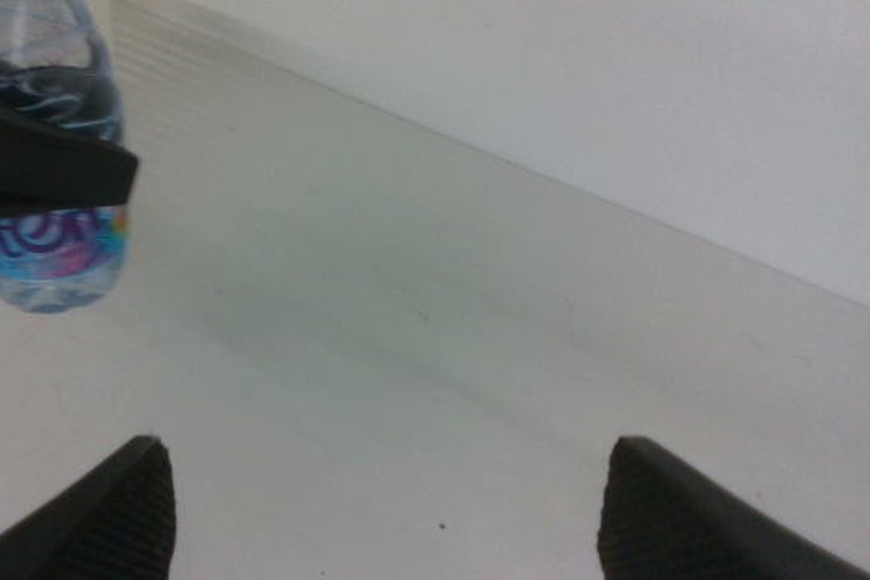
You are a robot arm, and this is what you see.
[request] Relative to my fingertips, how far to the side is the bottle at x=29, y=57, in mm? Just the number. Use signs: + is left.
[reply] 127
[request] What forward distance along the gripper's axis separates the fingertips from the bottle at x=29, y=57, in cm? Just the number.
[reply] 18.3
